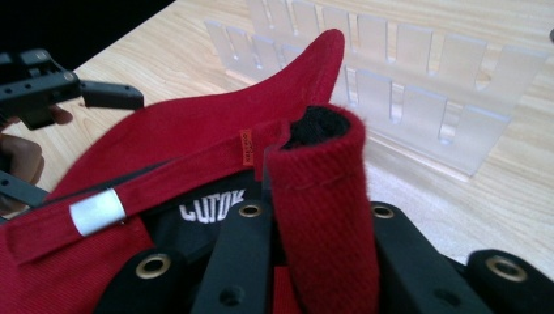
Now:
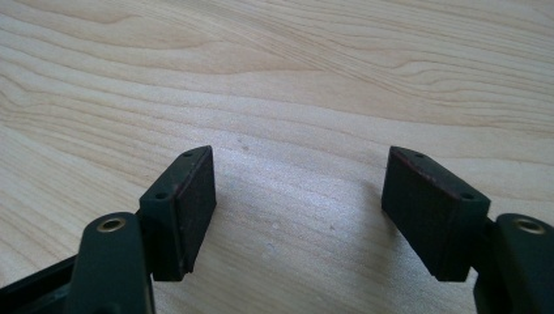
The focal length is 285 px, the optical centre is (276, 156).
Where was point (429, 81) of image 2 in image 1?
out of view
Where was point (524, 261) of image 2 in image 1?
on the gripper
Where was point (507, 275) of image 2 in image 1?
on the gripper
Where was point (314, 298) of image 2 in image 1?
out of view
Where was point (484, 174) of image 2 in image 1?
out of view
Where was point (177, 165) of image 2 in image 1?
on the gripper
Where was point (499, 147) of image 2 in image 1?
out of view
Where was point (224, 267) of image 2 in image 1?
out of view
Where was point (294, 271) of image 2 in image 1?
out of view
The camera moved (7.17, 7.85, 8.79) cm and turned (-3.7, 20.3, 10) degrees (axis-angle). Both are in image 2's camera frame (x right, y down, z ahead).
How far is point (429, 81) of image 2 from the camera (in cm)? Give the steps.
Same point in image 1: out of view, so can't triangulate
Depth ~ 13.7 cm
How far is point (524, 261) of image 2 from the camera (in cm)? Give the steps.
Same point in image 1: it moves with the camera, so can't triangulate
Depth ~ 5.1 cm
